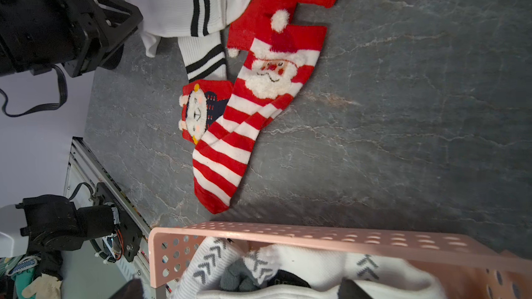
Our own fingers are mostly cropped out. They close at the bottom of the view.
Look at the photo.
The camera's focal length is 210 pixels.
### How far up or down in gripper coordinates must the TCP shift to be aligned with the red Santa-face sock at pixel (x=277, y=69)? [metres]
0.081m up

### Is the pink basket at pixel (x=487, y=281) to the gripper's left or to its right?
right

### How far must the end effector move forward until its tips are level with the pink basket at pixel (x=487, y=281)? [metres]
0.033m

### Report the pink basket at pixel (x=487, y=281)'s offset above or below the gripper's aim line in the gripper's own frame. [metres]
0.033m down

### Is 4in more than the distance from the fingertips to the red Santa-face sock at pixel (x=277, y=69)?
nope

